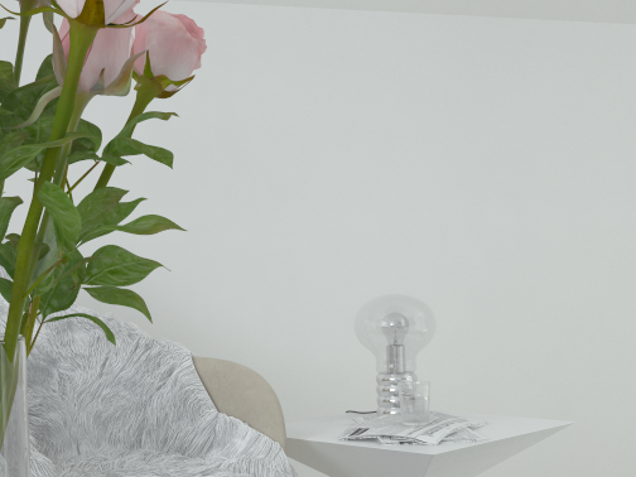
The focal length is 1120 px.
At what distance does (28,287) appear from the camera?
0.61m

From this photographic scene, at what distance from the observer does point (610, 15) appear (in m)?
3.70

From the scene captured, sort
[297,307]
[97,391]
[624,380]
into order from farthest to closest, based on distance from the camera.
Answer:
[624,380]
[297,307]
[97,391]

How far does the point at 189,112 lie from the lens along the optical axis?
3.15m

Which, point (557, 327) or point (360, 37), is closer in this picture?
point (360, 37)

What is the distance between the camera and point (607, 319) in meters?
3.69

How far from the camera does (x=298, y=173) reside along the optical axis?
3279 millimetres

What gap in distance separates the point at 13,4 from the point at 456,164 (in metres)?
1.40

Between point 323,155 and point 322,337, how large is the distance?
534 mm

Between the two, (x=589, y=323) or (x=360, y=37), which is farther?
(x=589, y=323)

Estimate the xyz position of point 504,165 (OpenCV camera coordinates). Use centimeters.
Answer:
(58, -22, 356)

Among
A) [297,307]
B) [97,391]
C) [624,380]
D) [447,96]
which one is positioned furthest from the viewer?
[624,380]

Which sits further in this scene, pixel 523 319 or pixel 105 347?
pixel 523 319

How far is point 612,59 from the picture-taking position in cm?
373

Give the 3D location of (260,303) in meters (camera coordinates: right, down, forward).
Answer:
(-0.17, 0.19, 3.22)

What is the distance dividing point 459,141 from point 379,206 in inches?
13.5

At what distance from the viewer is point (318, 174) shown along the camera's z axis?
3.30 m

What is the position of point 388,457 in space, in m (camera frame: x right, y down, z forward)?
(0.13, 0.42, 2.12)

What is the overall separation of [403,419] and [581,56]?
1817 mm

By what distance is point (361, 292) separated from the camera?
3.35 metres

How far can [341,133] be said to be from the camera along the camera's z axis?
334cm

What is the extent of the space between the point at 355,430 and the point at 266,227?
1107mm

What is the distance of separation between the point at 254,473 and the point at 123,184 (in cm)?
122
